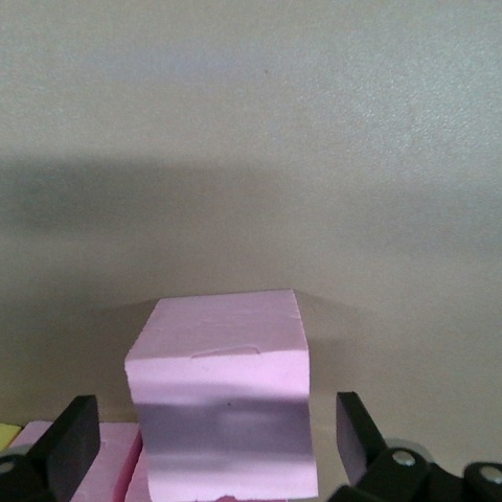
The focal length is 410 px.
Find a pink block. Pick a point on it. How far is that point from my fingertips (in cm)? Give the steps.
Where the fingertips would meet: pixel (217, 399), depth ≈ 16.4 cm
Pink block: pixel (218, 365), depth ≈ 13.2 cm
Ahead = object depth − fingertip depth = 13.2 − 16.4 = -3.2 cm
Right of the fingertips ≈ 0.2 cm
Down from the fingertips ≈ -2.3 cm
Straight-line distance = √(ahead² + right² + down²) = √((-3.2)² + 0.2² + (-2.3)²) = 3.9 cm
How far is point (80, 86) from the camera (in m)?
0.17
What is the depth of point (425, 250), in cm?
18.2
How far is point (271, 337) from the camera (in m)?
0.14
